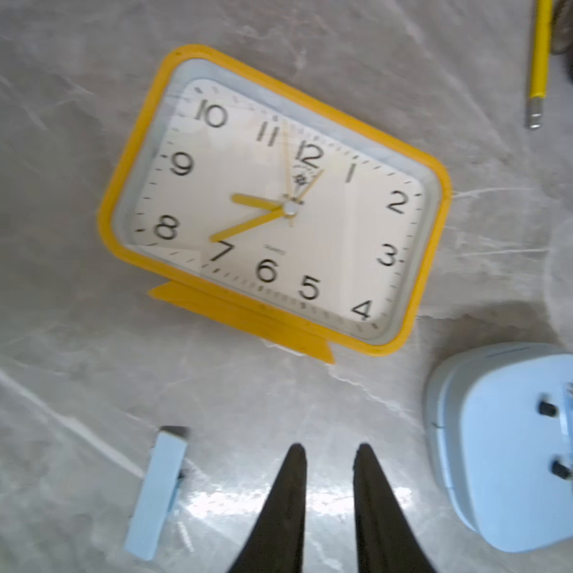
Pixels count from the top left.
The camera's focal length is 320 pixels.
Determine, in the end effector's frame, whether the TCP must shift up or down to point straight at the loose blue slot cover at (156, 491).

Down

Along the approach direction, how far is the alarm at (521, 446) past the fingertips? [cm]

4.9 cm

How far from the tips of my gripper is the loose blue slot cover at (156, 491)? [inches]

5.0 in

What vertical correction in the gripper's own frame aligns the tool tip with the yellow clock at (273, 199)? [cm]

Up 5.1 cm

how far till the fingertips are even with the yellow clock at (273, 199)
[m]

0.096 m

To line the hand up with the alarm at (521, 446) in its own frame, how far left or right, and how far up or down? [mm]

Right 98 mm, down 55 mm

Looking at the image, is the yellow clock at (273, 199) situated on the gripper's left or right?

Left

